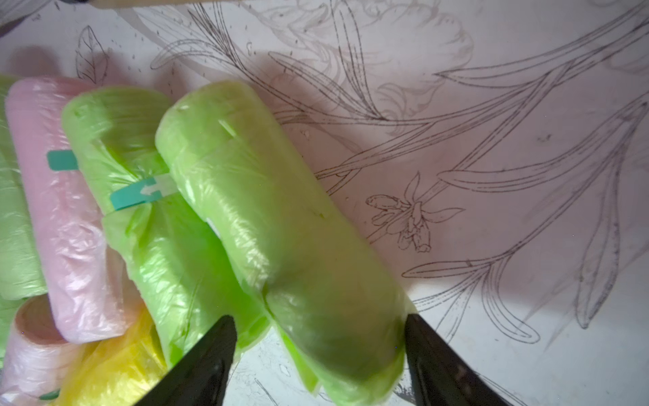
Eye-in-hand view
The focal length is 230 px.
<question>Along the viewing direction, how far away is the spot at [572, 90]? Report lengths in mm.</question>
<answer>97 millimeters</answer>
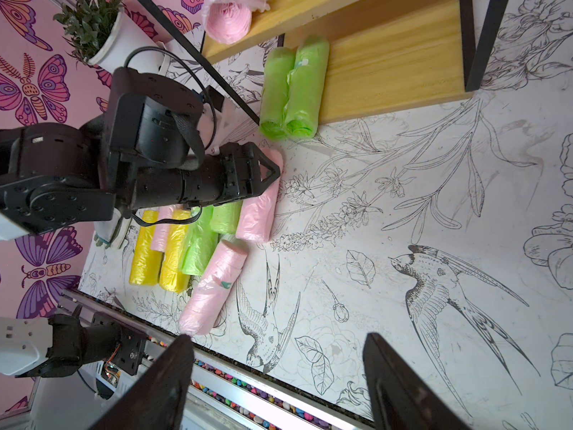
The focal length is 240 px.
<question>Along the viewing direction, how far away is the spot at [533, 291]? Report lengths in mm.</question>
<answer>242 millimeters</answer>
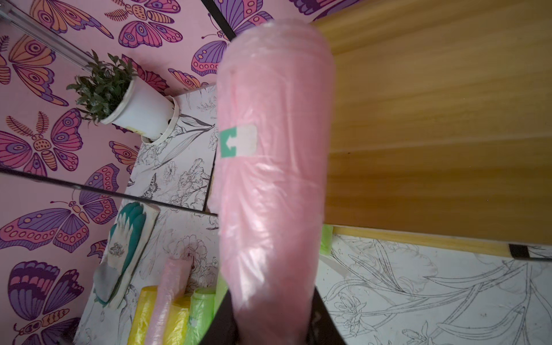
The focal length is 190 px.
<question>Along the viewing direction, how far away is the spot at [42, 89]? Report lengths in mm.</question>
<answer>525 millimeters</answer>
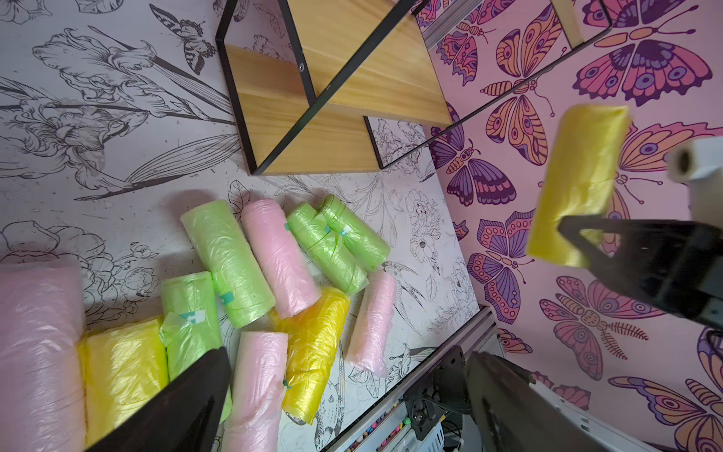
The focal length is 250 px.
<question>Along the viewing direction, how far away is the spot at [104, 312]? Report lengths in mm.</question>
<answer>232 millimeters</answer>
